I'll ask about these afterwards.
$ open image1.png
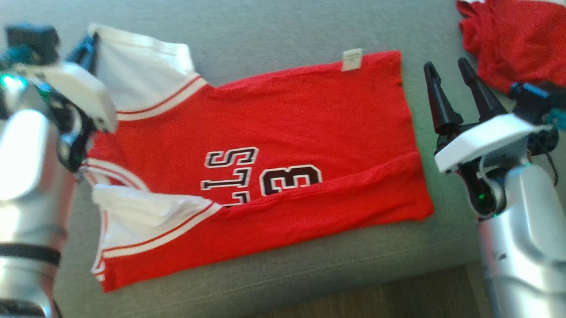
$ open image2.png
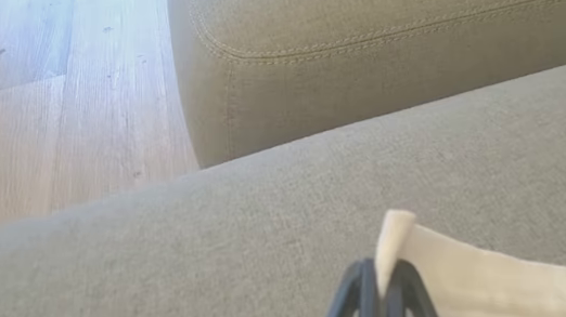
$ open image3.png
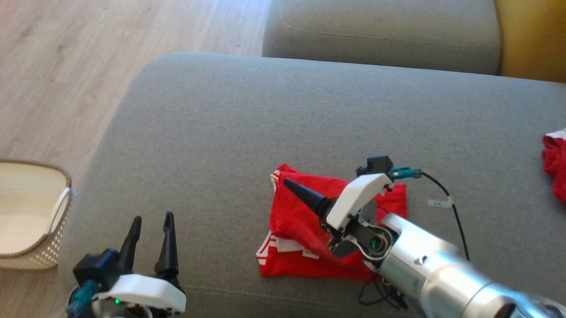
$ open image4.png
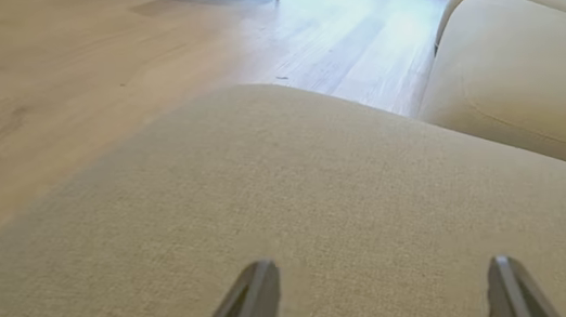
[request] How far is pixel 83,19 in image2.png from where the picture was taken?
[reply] It's about 51.7 inches away.
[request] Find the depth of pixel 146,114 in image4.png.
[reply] 49.8 inches or so.
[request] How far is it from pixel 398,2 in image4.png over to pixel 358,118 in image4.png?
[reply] Best guess: 107.4 inches.
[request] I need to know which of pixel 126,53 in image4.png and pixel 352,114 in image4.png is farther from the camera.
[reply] It's pixel 126,53 in image4.png.
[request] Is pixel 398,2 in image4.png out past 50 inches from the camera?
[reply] yes
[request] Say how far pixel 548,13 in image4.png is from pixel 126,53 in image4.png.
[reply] I'd say 44.3 inches.
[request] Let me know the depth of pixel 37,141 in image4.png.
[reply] Its depth is about 42.7 inches.
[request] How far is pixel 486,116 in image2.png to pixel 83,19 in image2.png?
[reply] roughly 47.0 inches
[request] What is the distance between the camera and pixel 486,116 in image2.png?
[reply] About 11.3 inches.
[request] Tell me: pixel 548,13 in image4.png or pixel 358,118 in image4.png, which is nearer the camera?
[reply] Closer: pixel 358,118 in image4.png
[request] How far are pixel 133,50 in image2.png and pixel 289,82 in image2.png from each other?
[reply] My estimate is 31.9 inches.
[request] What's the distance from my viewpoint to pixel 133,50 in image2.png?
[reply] Close to 46.2 inches.
